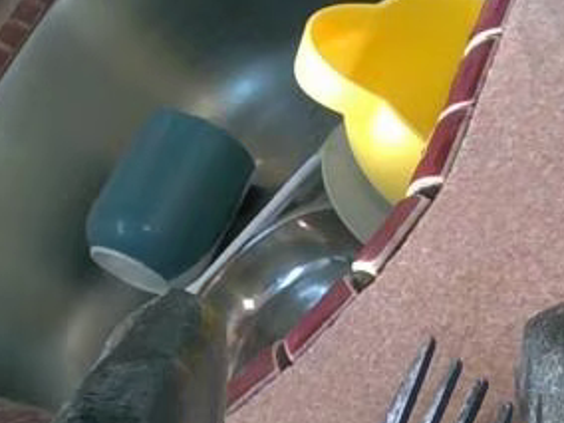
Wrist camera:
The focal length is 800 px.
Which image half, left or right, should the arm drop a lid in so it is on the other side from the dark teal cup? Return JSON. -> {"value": "right"}
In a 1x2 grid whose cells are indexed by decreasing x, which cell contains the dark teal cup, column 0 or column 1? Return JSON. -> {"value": "column 1"}
